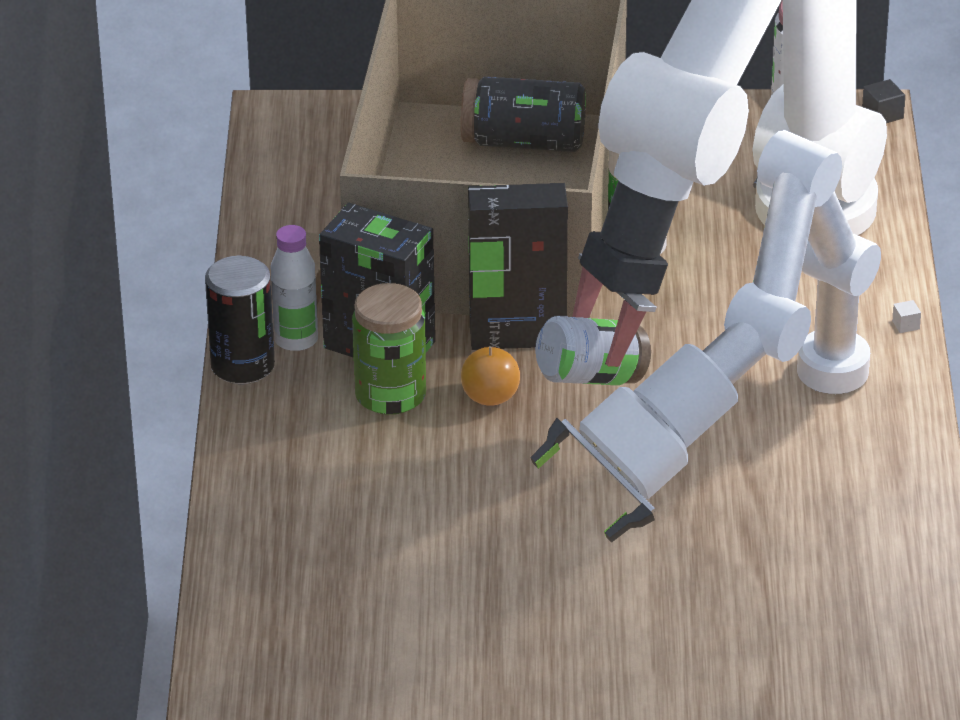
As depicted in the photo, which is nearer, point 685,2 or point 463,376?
point 463,376

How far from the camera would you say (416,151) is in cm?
412.3

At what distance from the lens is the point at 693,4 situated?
142.04 inches

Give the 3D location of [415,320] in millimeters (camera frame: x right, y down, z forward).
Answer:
(-65, -40, 3709)

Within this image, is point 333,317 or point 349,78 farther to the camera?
point 349,78

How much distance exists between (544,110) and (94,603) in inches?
29.38

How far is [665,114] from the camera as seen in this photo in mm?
3530

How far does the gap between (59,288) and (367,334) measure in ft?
1.147

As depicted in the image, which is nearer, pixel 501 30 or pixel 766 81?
pixel 501 30

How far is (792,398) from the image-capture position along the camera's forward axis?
378.6 centimetres

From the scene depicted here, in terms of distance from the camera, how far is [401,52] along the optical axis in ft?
13.634

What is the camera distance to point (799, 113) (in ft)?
12.838

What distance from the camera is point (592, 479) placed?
3.690 meters

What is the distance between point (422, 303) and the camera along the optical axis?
3800 mm

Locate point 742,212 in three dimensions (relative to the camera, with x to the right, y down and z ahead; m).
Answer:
(0.286, -0.161, 4.035)

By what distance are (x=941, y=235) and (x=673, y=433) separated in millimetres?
2010

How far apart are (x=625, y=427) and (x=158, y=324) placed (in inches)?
73.88
